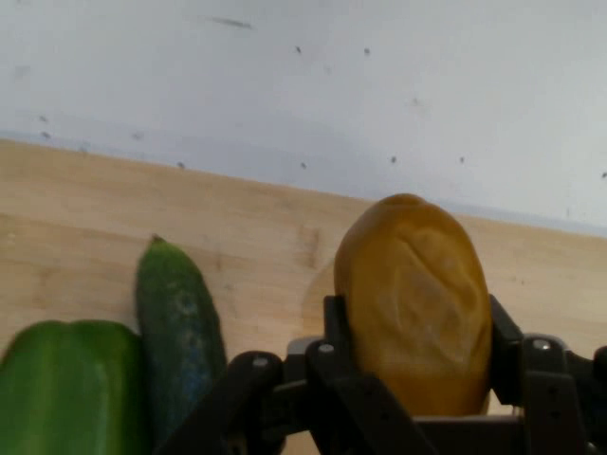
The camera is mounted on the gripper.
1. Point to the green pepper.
[65, 389]
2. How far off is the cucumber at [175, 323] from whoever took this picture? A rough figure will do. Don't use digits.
Twenty-six centimetres
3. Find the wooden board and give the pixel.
[237, 227]
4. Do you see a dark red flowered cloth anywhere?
No
